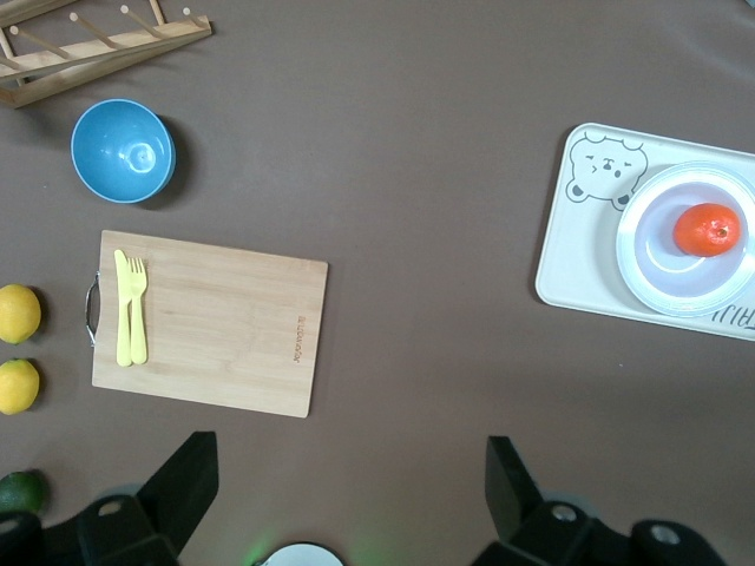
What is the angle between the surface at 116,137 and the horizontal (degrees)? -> 27
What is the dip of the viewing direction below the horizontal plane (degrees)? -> 83
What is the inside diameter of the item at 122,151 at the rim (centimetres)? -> 12.2
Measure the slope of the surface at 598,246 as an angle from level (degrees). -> 1
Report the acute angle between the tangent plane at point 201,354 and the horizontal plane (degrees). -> 1
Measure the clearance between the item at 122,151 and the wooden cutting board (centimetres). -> 4.8
